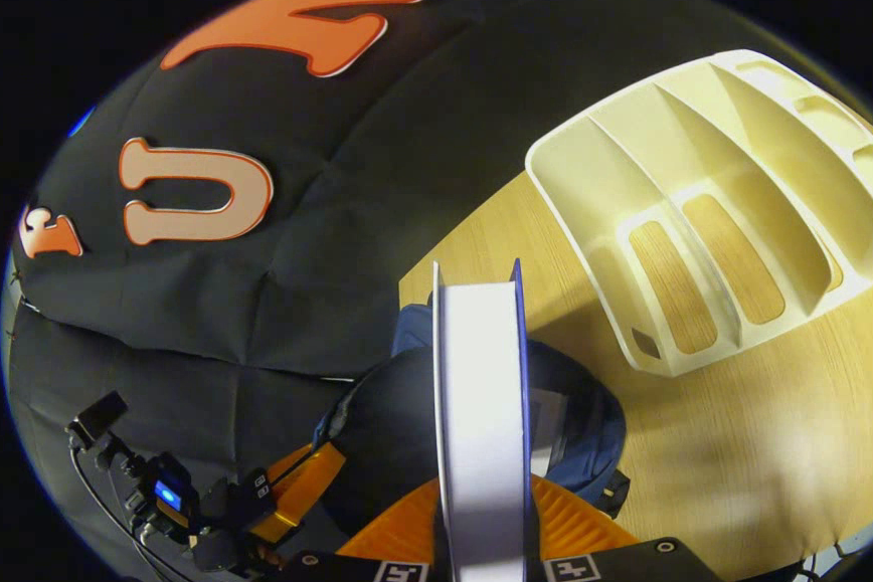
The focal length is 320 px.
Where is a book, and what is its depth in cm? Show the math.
Position in the image: (482, 421)
Opposite edges: (436, 452), (531, 448)
Apparent size = √((531 − 436)² + (452 − 448)²) = 95 px
Actual size ≈ 3.8 cm
Distance from the camera = focal length × actual size ÷ apparent size = 320 × 3.8 ÷ 95 = 12.8 cm
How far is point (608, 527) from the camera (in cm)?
8.9
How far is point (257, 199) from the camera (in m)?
0.389
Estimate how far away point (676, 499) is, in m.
0.257
